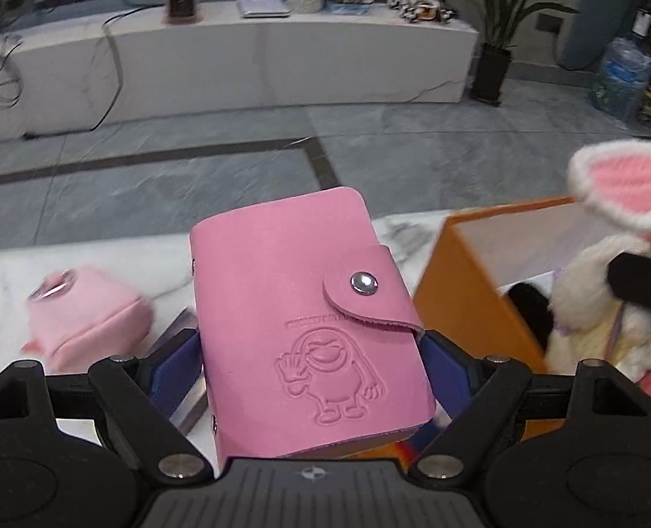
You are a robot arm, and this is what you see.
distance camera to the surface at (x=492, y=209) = 13 inches
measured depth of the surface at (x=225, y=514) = 2 inches
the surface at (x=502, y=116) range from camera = 62 inches
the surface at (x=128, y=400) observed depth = 3 inches
